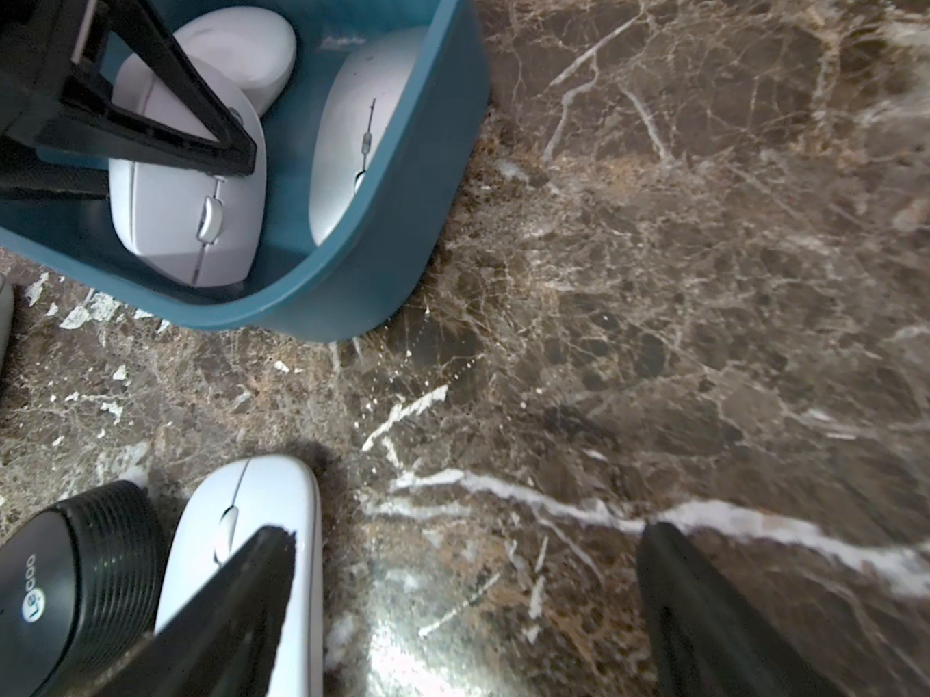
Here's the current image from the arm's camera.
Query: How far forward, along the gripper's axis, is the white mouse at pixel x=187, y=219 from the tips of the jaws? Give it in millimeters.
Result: 107 mm.
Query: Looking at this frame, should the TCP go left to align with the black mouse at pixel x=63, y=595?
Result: Yes.
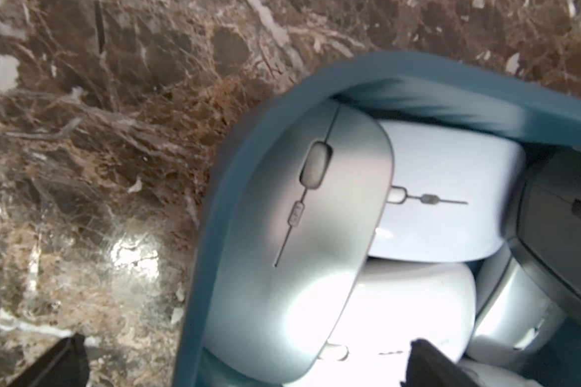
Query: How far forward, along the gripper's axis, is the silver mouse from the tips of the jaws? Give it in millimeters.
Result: 40 mm.
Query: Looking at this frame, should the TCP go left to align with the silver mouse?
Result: No.
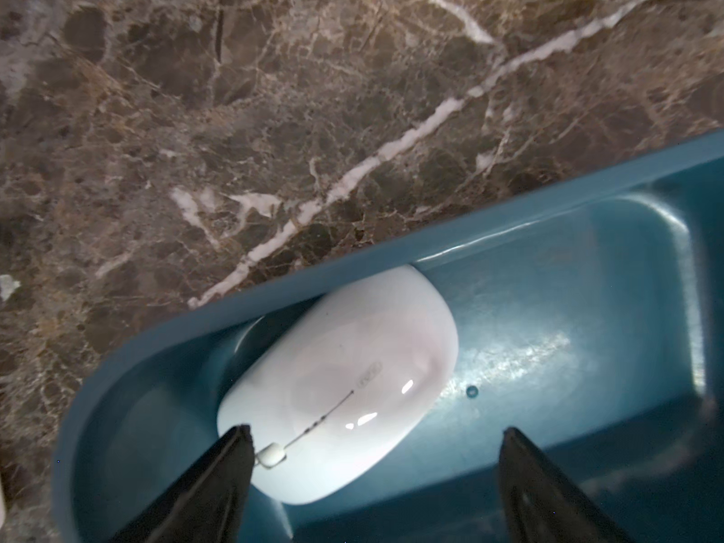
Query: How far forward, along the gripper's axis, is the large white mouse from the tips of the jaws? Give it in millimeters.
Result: 17 mm.
